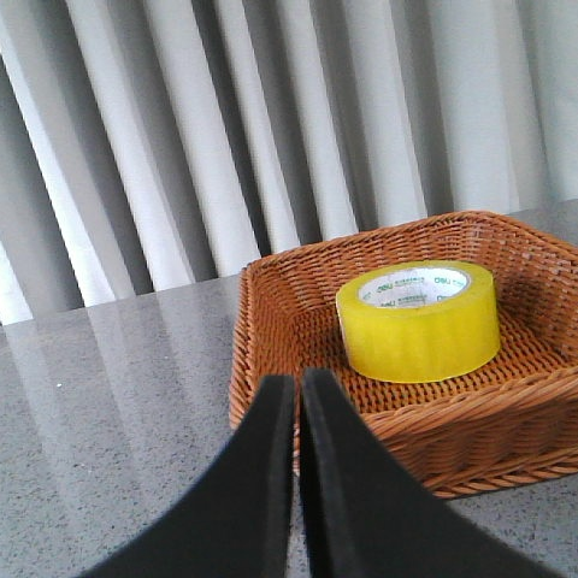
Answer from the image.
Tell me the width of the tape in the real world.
around 106 millimeters
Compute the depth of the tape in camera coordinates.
around 378 millimeters
